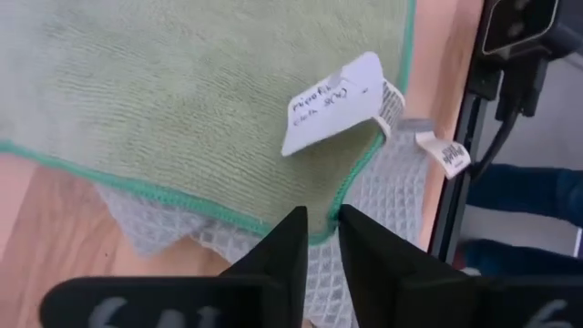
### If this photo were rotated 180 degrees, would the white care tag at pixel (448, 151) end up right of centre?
no

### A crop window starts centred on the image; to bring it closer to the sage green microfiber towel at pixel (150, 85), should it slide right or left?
left

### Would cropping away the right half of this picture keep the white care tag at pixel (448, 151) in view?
no

